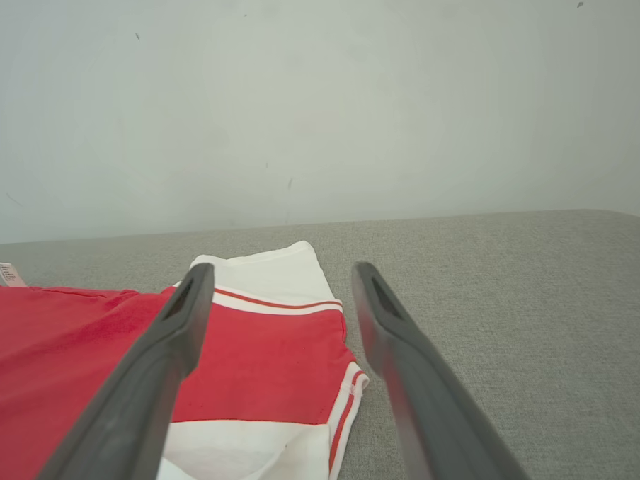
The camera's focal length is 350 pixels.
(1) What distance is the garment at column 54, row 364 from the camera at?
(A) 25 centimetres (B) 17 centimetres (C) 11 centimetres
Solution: A
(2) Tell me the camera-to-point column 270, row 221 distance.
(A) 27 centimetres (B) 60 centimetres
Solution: B
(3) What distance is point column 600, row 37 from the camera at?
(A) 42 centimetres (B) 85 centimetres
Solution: A
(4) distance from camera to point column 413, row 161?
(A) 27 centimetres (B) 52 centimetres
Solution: B
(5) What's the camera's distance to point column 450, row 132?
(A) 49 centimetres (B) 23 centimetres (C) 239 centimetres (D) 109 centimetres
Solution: A
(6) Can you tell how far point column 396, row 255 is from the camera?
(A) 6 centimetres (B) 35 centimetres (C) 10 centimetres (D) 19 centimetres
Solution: B
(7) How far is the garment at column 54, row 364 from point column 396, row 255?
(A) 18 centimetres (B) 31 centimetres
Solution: B
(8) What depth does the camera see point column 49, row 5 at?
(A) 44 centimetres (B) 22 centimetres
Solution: A
